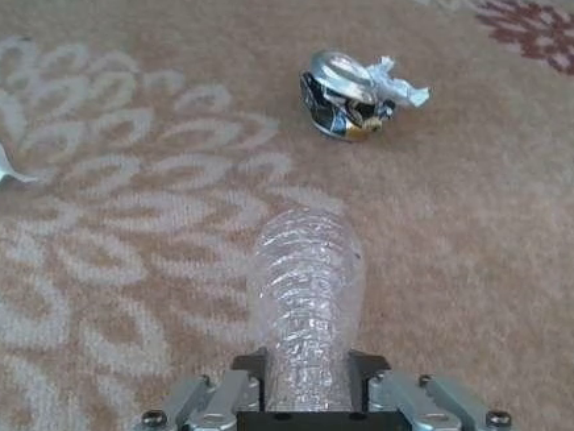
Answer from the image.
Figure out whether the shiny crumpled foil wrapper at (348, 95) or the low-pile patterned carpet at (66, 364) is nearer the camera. low-pile patterned carpet
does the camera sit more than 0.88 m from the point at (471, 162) No
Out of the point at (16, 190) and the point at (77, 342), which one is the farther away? point at (16, 190)
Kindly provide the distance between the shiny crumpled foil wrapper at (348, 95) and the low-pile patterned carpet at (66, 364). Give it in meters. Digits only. 0.265
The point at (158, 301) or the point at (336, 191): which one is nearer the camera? point at (158, 301)
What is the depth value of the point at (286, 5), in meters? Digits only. 0.579
